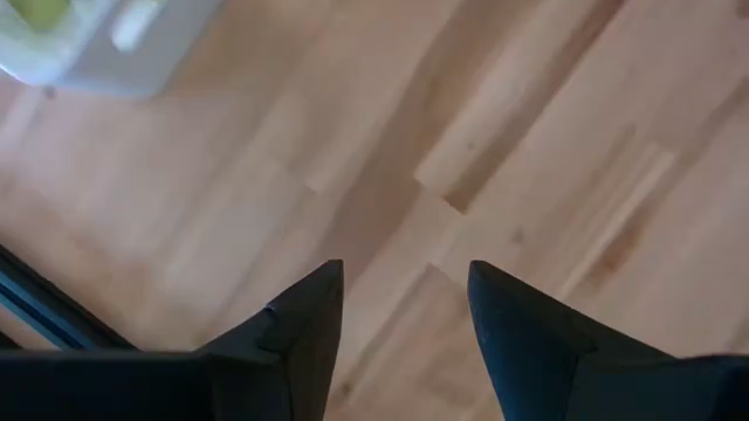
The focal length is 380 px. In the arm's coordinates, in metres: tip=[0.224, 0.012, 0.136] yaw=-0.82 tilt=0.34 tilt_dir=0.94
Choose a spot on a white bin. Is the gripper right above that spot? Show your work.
White bin: pixel (71, 57)
Spot straight below the gripper: (408, 237)
Error right in the image ≈ -0.166 m
Error up in the image ≈ 0.096 m
Image right, in the arm's axes = (cos(yaw), sin(yaw)) = (cos(-0.82), sin(-0.82)) = (0.682, -0.731)
Image up, in the arm's axes = (-sin(yaw), cos(yaw)) = (0.731, 0.682)
Move = error right * image right + error up * image up = -0.166 * (0.682, -0.731) + 0.096 * (0.731, 0.682) = (-0.043, 0.187) m
Target = tip + move = (0.224, 0.012) + (-0.043, 0.187) = (0.181, 0.199) m
Length of the move = sqrt((-0.043)^2 + 0.187^2) = 0.192 m
Lined up (within 0.02 m)? 0.192 >= 0.02, so no
